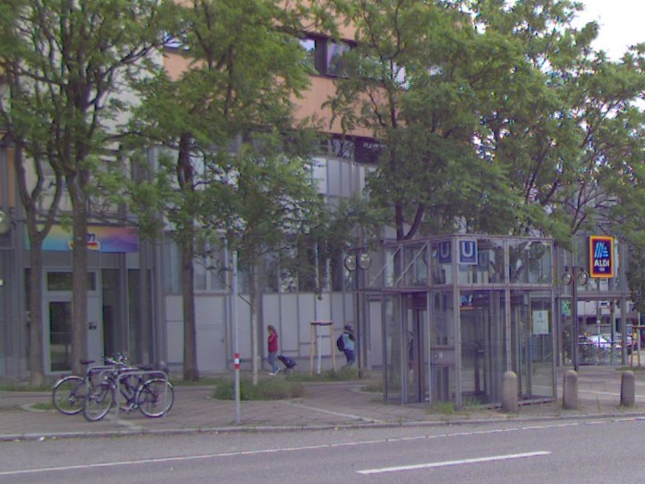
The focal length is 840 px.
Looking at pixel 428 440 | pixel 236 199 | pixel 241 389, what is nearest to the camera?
pixel 428 440

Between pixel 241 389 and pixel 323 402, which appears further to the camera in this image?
pixel 241 389

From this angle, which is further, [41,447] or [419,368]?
[419,368]

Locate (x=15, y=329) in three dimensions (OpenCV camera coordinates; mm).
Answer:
(-8304, 2392, 24702)

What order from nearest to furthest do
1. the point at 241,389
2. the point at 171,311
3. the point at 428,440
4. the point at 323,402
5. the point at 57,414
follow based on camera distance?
the point at 428,440 → the point at 57,414 → the point at 323,402 → the point at 241,389 → the point at 171,311

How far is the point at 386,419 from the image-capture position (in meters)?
15.3

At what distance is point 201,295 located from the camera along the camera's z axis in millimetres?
29631

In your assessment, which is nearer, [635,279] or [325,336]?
[325,336]

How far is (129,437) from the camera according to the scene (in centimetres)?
1384

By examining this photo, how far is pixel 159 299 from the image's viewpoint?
2893cm

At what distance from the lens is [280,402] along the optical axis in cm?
1781

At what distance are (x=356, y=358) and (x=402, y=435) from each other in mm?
13464

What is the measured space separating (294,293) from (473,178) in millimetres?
11709

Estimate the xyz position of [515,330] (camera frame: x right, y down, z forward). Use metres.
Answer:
(4.42, 1.93, 18.77)

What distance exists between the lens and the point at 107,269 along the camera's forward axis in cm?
3101

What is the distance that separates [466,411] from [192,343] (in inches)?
602

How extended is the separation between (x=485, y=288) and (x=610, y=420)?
172 inches

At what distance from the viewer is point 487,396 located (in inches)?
676

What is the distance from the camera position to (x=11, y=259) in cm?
2475

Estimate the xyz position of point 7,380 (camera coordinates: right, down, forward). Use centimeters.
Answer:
(-768, 336, 2215)

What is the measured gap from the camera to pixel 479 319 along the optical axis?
19.5 metres

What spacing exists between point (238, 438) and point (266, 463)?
2.87 m

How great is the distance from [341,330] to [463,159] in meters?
9.91
